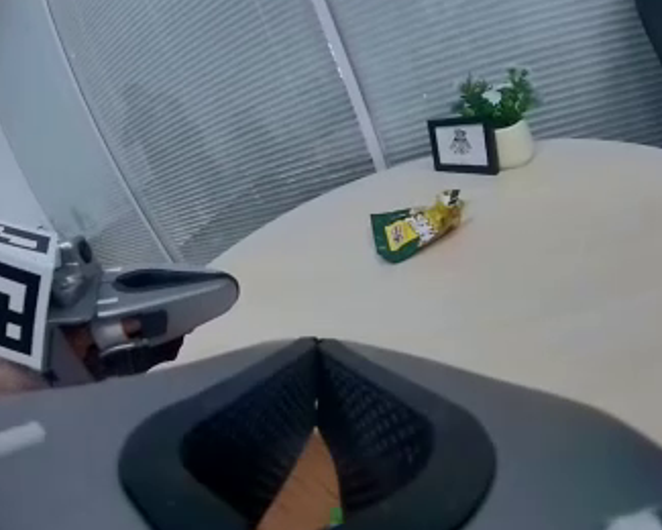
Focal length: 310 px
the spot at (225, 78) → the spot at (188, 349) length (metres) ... 0.77
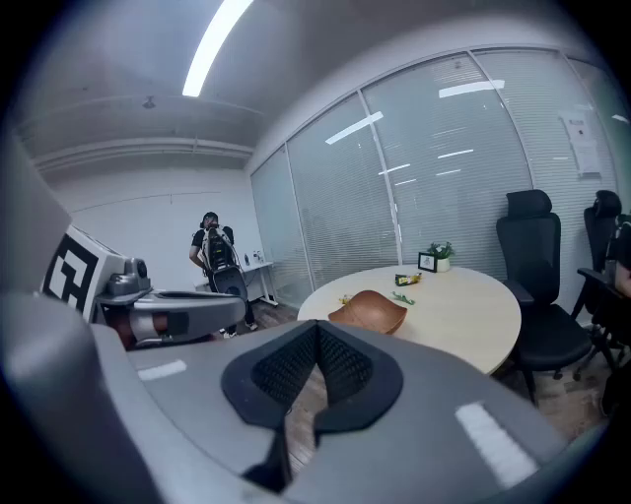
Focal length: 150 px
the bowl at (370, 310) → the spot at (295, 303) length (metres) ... 1.89
